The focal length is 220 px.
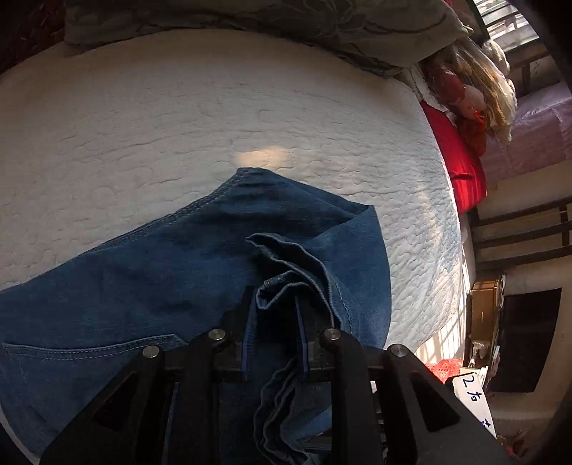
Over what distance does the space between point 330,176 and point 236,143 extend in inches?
3.92

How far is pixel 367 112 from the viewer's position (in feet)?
0.91

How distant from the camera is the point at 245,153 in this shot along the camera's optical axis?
0.17m

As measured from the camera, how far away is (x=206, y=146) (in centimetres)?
16.0

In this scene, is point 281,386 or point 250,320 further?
point 281,386

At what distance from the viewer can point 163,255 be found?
0.13 m

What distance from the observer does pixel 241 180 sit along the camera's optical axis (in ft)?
0.51

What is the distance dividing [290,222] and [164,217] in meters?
0.09

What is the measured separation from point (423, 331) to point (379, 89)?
1.471ft

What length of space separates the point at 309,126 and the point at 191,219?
0.16m

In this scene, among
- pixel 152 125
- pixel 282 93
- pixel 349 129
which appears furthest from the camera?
pixel 349 129

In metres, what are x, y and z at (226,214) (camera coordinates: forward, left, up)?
(0.147, 0.034, 0.014)

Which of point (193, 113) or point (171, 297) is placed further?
point (193, 113)

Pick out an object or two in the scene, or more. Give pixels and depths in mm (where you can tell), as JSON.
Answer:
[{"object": "white quilted mattress", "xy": [178, 118], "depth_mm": 153}, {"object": "red pillow", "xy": [468, 167]}, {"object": "blue denim pants", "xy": [186, 271], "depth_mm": 133}, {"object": "grey floral pillow", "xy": [271, 25]}]

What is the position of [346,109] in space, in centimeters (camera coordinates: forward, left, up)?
(25.1, -9.4, 16.7)

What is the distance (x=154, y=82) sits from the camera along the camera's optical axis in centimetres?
14.8

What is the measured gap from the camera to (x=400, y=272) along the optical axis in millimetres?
261

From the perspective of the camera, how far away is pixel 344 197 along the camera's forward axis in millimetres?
222
